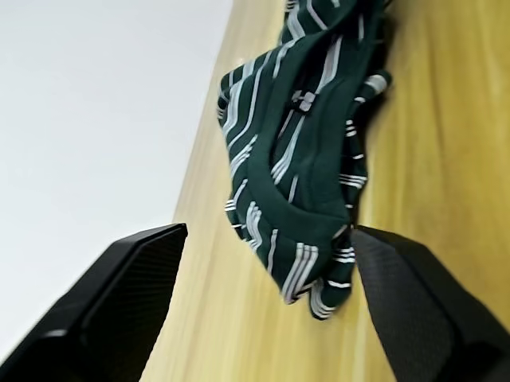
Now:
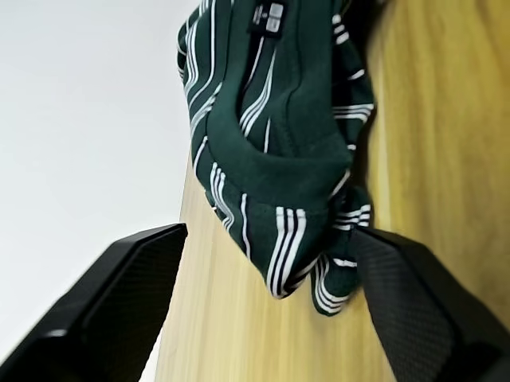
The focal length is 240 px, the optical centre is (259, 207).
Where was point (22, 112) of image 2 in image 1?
[33, 95]
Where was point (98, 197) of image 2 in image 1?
[95, 188]
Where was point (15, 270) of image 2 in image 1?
[2, 249]
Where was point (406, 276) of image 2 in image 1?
on the gripper
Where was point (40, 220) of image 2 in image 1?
[34, 202]
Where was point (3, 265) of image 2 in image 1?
out of view
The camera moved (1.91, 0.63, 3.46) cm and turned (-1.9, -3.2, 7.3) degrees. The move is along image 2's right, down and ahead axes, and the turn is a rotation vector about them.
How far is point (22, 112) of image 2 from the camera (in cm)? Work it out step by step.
Match in image 1: (33, 95)
Lens distortion: small
With the camera's turn undone = (33, 95) rotated by (1.9, 3.2, -7.3) degrees = (42, 119)
Shift in x = 42 − 22 = 20 px
Pixels from centre = 42 − 259 = -217 px
Depth = (focal length × move right − pixels from centre × move ahead) / shift = (240 × 1.91 − (-217) × 3.46) / 20 = (458.4 − (-750.82)) / 20 = 1209.22 / 20 = 60.5 cm
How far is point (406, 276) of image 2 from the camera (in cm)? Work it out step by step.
Match in image 1: it moves with the camera, so can't triangulate
Depth ≈ 6.1 cm
